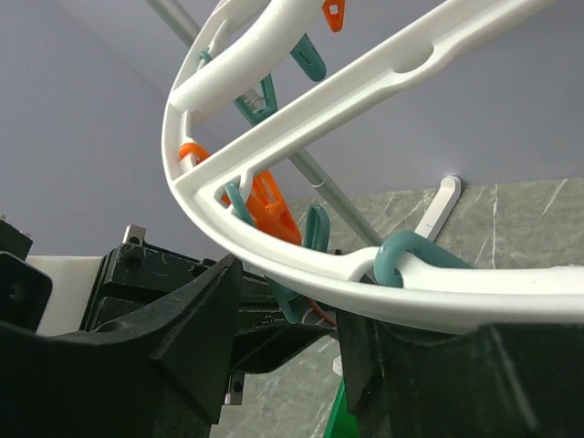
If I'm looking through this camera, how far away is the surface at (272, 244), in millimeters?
Estimated at 109 millimeters.
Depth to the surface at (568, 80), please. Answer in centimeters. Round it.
Depth: 40 centimeters.
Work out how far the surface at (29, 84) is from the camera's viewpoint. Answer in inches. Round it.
Its depth is about 25 inches.
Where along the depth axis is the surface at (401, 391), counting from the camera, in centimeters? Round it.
Depth: 6 centimeters.
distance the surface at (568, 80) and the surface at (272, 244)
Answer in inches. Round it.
Around 18 inches, point to point.
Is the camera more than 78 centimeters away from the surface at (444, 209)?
no
